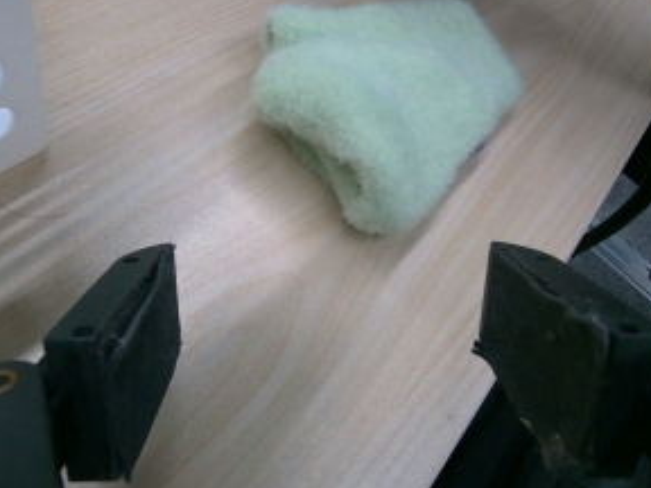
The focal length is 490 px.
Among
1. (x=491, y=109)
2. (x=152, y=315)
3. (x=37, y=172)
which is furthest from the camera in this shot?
(x=491, y=109)

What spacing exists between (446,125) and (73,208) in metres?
0.115

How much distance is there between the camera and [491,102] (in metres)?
0.180

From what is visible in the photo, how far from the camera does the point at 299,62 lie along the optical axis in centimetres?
14.4

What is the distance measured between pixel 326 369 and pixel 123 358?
0.239 feet

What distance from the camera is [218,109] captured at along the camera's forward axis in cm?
15.8

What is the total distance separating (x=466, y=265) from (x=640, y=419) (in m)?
0.098

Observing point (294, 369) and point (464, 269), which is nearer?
point (294, 369)

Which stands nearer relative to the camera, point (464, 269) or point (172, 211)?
point (172, 211)

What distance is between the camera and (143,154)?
141mm

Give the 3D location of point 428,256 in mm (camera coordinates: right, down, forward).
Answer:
(33, 4, 161)

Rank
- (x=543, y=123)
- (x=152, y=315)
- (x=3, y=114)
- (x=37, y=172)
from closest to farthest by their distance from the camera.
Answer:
1. (x=152, y=315)
2. (x=3, y=114)
3. (x=37, y=172)
4. (x=543, y=123)

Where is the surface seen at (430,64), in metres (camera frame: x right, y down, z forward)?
(0.035, -0.061, 0.168)

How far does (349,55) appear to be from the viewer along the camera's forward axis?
0.502ft

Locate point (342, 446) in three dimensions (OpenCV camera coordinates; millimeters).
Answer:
(4, 51, 124)

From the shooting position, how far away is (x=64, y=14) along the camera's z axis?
153 millimetres

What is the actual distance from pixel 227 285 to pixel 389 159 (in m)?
0.056

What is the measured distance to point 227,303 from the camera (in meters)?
0.130

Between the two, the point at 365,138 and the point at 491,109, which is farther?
the point at 491,109

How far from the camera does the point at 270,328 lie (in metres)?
0.131

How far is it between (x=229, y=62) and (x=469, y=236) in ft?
0.337

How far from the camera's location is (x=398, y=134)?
5.64 inches

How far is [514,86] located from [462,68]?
1.42 inches
